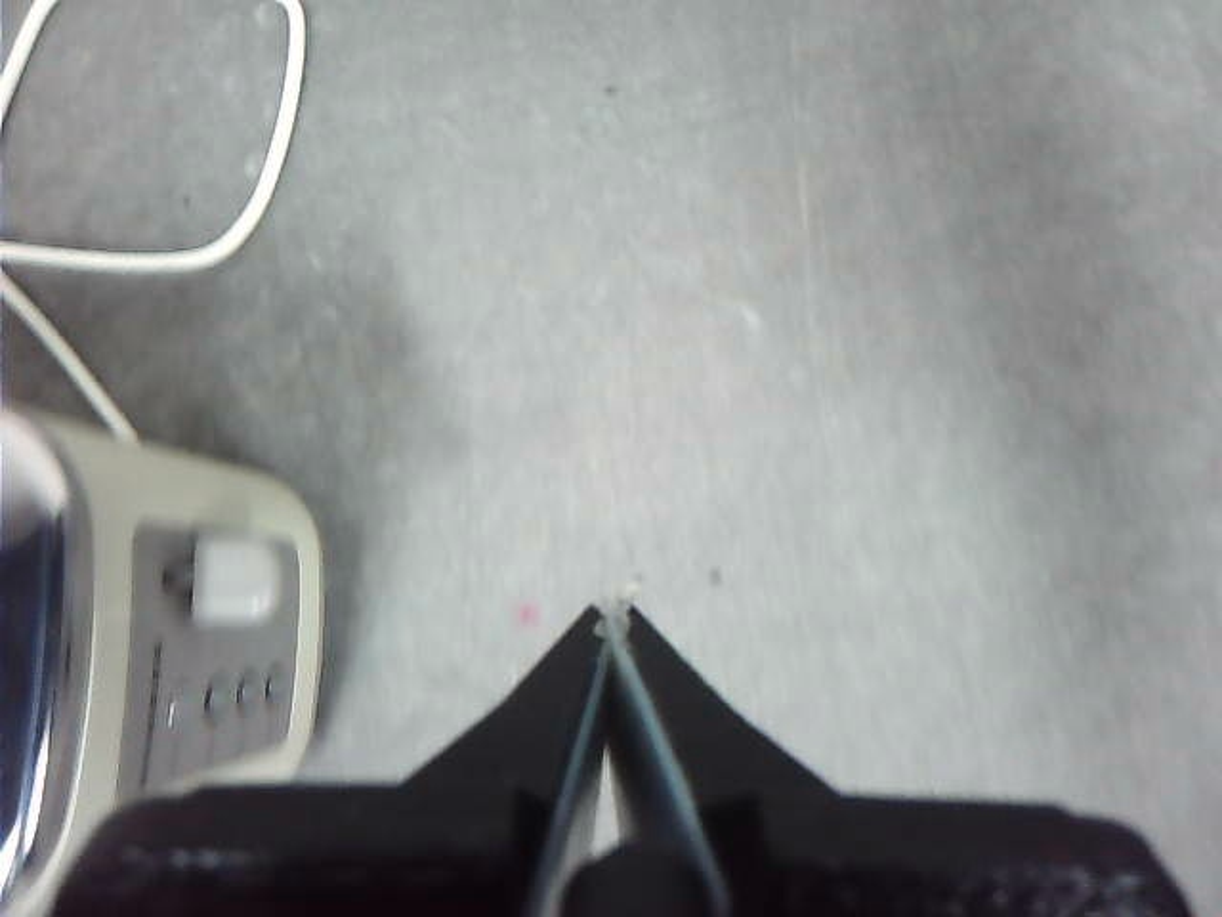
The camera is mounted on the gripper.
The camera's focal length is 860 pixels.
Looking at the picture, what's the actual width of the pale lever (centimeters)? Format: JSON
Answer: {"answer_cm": 3}
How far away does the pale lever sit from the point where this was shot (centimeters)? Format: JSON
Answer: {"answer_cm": 27}
